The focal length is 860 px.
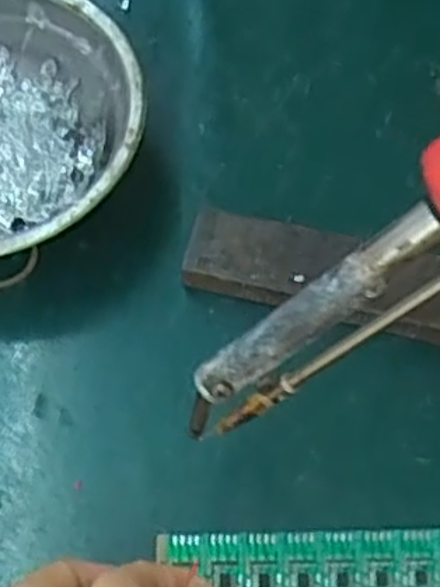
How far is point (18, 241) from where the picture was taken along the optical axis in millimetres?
305

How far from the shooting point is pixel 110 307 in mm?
339

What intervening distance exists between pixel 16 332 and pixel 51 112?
0.318ft

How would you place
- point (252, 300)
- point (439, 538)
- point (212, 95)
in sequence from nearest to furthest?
point (439, 538), point (252, 300), point (212, 95)

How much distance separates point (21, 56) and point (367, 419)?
210 mm

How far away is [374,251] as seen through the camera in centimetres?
23.1

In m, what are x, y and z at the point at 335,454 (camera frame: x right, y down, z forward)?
(0.043, 0.060, 0.317)

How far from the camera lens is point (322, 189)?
1.175 ft

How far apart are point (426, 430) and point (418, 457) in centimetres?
1.1

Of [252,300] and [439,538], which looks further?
[252,300]

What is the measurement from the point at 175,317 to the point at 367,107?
12.4 cm

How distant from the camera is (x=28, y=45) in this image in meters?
0.371

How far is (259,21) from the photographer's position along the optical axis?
0.397 m

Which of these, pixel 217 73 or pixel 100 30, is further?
pixel 217 73

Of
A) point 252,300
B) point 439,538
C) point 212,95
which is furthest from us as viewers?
point 212,95

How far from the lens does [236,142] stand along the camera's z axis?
1.209 feet

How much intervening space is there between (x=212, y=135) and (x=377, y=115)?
70 mm

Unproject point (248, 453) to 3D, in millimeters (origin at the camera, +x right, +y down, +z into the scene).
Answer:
(11, 59, 316)

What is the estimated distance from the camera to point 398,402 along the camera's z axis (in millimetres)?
324

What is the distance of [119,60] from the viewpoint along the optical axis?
34.4cm

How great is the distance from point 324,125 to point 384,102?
0.087ft

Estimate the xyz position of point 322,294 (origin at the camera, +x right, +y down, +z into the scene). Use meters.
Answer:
(0.028, 0.001, 0.236)

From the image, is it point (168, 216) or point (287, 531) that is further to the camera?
point (168, 216)
